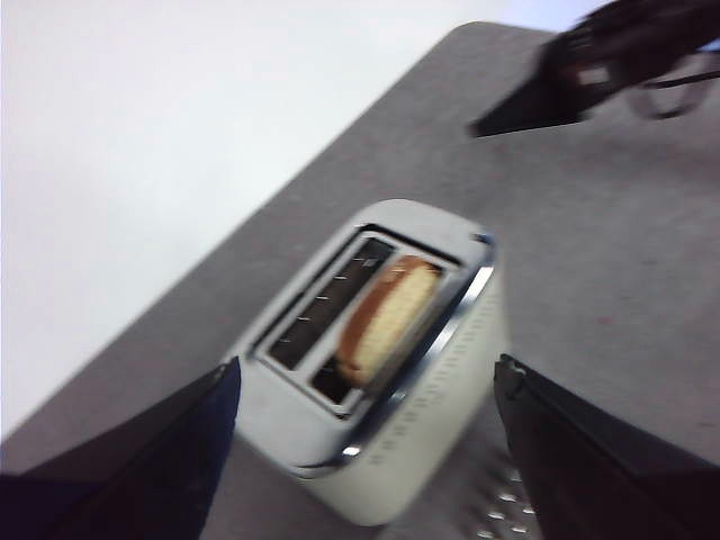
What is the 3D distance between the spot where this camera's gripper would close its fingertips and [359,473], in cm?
27.0

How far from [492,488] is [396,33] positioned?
76.9 centimetres

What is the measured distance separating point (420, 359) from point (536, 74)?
0.22m

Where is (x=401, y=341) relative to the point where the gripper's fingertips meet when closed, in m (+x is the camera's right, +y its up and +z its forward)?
(0.025, -0.028, 0.260)

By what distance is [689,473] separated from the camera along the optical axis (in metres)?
0.07

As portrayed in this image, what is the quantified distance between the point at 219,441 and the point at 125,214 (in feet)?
2.14

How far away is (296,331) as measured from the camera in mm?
443

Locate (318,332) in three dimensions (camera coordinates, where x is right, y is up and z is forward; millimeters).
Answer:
(-42, -53, 436)

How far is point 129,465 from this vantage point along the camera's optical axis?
0.266 feet

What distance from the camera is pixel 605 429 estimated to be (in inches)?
3.59

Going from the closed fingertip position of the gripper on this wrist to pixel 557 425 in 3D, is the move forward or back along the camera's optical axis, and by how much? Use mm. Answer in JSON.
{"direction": "back", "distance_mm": 35}

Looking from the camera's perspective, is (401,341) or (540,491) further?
(401,341)

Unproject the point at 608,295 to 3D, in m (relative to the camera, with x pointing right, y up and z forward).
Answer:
(0.266, -0.027, 0.571)

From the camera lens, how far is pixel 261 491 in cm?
54.3

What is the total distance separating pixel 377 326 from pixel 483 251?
0.388 feet

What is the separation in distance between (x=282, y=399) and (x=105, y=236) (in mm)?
426

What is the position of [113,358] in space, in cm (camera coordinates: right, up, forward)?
(-35.7, -12.3, 71.9)

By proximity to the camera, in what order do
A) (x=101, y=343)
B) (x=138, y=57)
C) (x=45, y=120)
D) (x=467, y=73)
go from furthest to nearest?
(x=467, y=73), (x=101, y=343), (x=138, y=57), (x=45, y=120)

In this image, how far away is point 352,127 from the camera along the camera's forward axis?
90.4 centimetres

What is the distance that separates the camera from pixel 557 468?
0.324ft

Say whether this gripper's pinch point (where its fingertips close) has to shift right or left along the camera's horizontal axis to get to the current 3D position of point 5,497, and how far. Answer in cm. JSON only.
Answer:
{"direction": "left", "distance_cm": 4.2}

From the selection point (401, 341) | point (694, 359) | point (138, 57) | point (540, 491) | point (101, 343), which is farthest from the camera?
point (101, 343)

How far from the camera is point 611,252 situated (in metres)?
0.60

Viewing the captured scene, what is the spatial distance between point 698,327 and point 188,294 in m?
0.65

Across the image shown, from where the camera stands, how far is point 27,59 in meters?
0.55

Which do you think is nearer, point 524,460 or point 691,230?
point 524,460
